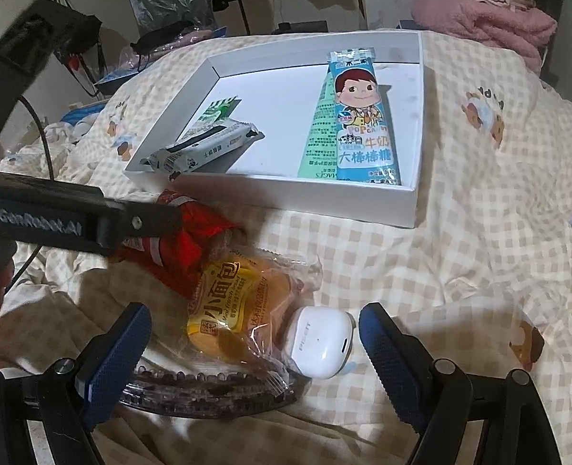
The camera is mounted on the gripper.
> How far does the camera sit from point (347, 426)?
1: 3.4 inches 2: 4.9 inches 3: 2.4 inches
2
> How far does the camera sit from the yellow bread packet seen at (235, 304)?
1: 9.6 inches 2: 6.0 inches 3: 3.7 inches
2
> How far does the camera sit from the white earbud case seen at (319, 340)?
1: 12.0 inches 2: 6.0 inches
2
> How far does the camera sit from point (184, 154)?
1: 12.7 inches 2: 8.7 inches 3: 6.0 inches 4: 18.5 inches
2
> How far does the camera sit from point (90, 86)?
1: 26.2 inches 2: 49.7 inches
2
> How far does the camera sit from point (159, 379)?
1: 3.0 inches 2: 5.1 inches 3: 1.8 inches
2
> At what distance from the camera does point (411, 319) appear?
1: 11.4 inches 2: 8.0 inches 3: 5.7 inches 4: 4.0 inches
3
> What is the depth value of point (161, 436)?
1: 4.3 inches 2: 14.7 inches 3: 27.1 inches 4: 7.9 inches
1
